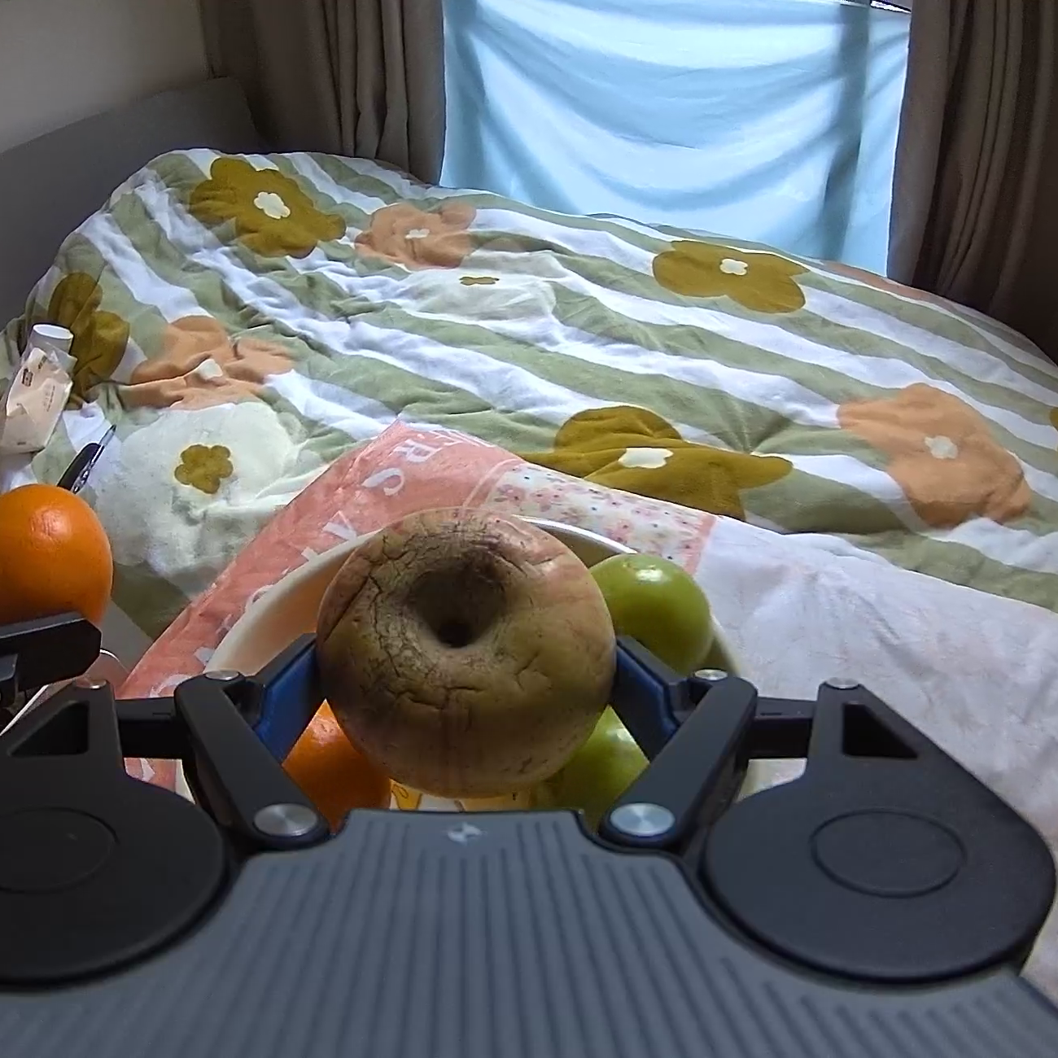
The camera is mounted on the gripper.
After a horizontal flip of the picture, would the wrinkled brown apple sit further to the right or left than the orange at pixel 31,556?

Left

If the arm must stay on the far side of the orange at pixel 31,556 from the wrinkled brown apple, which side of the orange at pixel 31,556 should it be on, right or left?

Left

